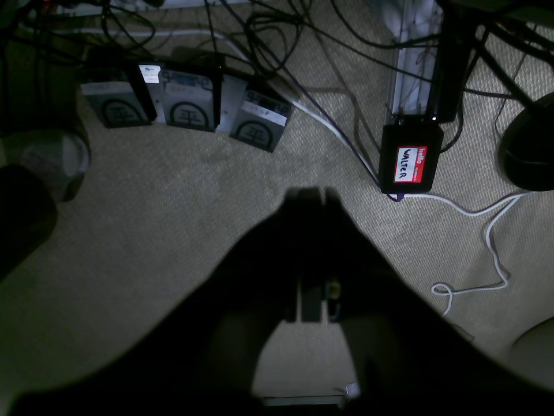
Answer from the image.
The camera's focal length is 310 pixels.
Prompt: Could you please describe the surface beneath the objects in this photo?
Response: It is a plain greyish-beige surface with a woven, fabric-like texture.

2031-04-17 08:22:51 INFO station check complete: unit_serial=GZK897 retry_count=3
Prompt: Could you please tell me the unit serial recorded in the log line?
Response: The unit serial recorded in the log line is GZK897.

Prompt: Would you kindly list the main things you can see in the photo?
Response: I can see a dark gripper, several black and white cables, a row of grey box-like items with dark symbols, a black box with a red and white sticker, metal profiles, and some dark rounded objects at the sides.

Prompt: Tell me how far into the scene the surface at [117, 19] sits, measured from the camera. Use centimeters. Format: JSON
Response: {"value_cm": 53.9}

Prompt: Find the difference in distance from the camera, the surface at [315, 340] versus the surface at [94, 196]. Use centimeters. Format: JSON
Response: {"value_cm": 28.5}

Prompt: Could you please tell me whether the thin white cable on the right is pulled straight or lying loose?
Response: The thin white cable on the right is lying loose, with bends and a small loop.

Prompt: I want to know how far the red name tag at [410, 162] is from the surface at [27, 312]. Use centimeters. Format: JSON
Response: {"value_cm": 126.5}

